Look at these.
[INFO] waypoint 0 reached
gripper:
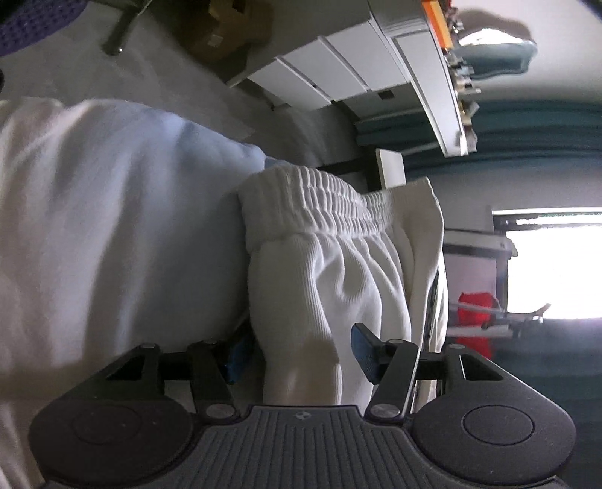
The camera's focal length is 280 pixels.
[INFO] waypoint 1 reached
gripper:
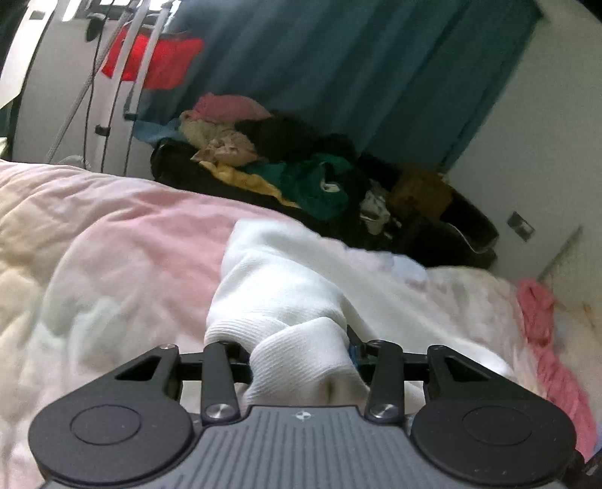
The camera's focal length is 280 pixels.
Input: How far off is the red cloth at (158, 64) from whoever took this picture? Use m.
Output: Approximately 0.6 metres
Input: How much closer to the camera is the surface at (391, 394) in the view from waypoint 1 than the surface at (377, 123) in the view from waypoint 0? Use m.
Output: 1.7 metres
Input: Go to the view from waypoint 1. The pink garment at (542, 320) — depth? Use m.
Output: Approximately 0.5 metres
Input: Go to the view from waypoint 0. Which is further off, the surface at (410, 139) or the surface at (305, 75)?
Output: The surface at (410, 139)
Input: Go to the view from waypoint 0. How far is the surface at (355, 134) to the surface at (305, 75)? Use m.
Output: Approximately 1.1 metres
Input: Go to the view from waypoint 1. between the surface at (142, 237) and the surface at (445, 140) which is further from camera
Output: The surface at (445, 140)
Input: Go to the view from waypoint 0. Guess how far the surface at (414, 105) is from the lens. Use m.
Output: Approximately 1.6 metres
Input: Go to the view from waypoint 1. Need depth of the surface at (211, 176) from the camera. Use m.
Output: Approximately 0.8 metres
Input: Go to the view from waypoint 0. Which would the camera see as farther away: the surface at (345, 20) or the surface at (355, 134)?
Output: The surface at (355, 134)
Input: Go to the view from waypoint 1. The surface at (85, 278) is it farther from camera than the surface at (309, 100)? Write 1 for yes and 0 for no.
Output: 0
